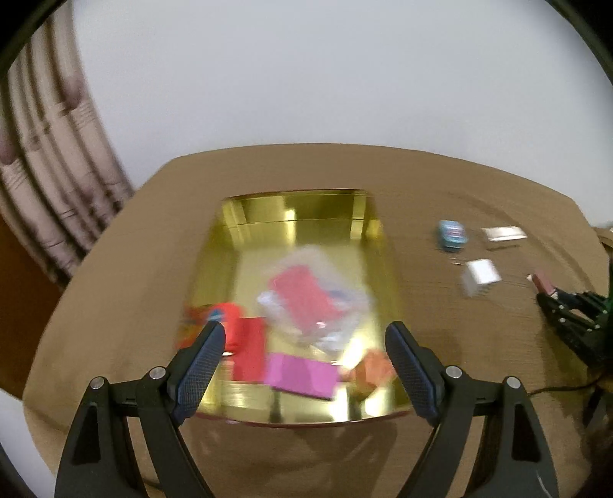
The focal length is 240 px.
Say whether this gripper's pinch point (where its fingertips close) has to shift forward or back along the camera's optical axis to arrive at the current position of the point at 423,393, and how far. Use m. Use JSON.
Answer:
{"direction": "back", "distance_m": 0.065}

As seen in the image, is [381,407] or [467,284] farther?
[467,284]

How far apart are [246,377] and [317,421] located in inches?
2.46

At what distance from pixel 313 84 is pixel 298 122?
88 millimetres

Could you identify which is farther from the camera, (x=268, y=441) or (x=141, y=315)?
(x=141, y=315)

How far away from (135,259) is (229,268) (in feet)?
0.540

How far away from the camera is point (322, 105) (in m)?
0.387

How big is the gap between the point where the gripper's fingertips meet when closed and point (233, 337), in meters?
0.064

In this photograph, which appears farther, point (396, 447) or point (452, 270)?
point (452, 270)

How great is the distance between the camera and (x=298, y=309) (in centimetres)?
16.1

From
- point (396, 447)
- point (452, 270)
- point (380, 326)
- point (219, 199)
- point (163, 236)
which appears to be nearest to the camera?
point (396, 447)

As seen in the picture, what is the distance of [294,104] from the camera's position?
39.1 cm

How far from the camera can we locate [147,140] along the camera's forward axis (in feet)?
1.557

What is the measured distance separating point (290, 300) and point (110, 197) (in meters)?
0.770

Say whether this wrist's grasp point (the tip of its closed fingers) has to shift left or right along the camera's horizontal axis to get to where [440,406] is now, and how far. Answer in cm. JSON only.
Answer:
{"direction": "right", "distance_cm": 4.4}

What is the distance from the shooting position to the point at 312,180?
34.1cm

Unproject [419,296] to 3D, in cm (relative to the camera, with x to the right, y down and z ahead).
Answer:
(10.8, 3.3, 20.9)

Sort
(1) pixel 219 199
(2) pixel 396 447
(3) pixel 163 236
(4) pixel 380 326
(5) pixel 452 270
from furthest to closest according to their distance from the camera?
(1) pixel 219 199 > (3) pixel 163 236 > (5) pixel 452 270 > (4) pixel 380 326 > (2) pixel 396 447

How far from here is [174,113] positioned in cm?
41.4

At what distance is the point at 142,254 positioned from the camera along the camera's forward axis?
276mm

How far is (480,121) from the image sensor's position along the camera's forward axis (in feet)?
1.048

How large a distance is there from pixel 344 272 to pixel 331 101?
35.0 cm

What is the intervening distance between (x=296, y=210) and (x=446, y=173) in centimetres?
28.6

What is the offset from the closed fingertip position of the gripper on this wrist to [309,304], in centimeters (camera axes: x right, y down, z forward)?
(0.2, -0.5, 3.1)

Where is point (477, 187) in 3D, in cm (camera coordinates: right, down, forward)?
(29.6, -12.9, 31.8)

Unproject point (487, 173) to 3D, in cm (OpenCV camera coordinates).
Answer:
(36.4, -17.8, 35.1)

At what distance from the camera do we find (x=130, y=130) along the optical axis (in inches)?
17.51
